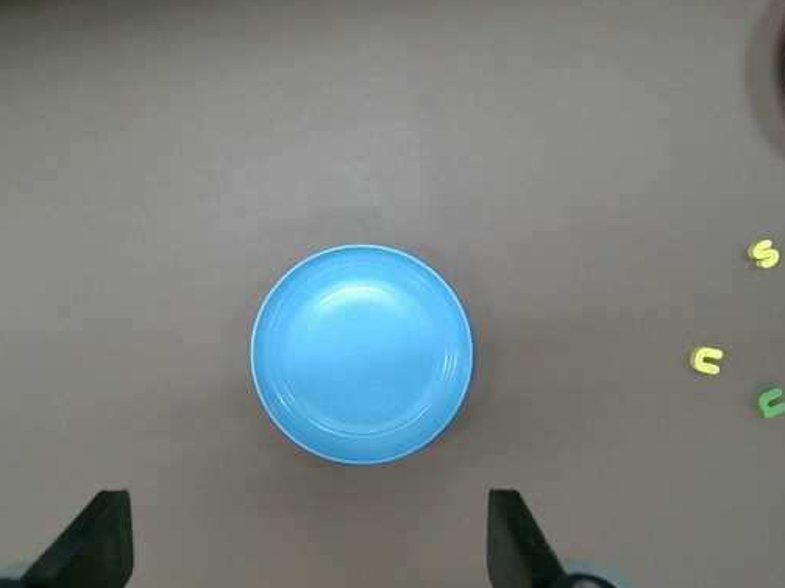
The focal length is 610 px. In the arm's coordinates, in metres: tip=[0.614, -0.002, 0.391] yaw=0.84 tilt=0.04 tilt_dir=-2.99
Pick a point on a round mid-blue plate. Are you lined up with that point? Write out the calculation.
Round mid-blue plate: pixel (361, 339)
Spot straight below the gripper: (353, 316)
Error right in the image ≈ 0.007 m
Error up in the image ≈ -0.021 m
Image right, in the arm's axes = (cos(yaw), sin(yaw)) = (cos(0.84), sin(0.84)) = (0.667, 0.745)
Image up, in the arm's axes = (-sin(yaw), cos(yaw)) = (-0.745, 0.667)
Move = error right × image right + error up × image up = 0.007 × (0.667, 0.745) + (-0.021) × (-0.745, 0.667) = (0.020, -0.009) m
Target = tip + move = (0.614, -0.002) + (0.020, -0.009) = (0.634, -0.011) m
Distance to move = √(0.020² + (-0.009)²) = 0.022 m
Lined up (within 0.02 m)? 0.022 ≥ 0.02, so no
